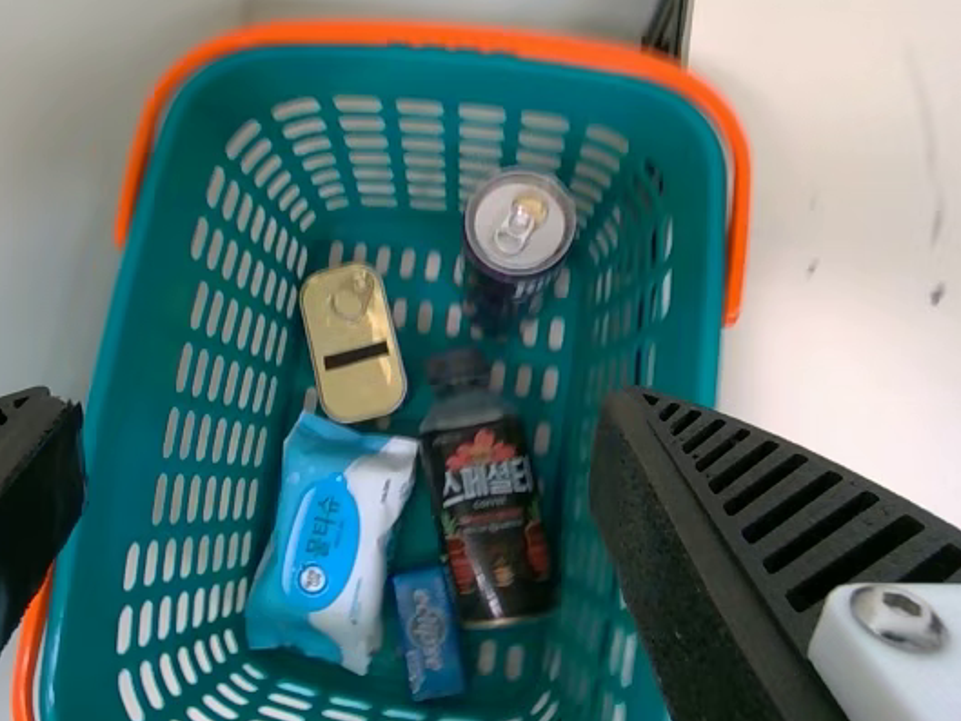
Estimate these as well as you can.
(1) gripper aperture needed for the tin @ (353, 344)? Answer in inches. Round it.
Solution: Roughly 2 in
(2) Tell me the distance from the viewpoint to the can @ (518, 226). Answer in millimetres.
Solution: Roughly 351 mm
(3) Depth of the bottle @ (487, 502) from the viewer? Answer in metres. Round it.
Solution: Roughly 0.41 m
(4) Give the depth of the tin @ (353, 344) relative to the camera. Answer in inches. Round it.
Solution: Roughly 18 in
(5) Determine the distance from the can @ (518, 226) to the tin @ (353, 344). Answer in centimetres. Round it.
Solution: Roughly 15 cm
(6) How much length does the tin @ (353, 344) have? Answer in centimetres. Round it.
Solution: Roughly 10 cm
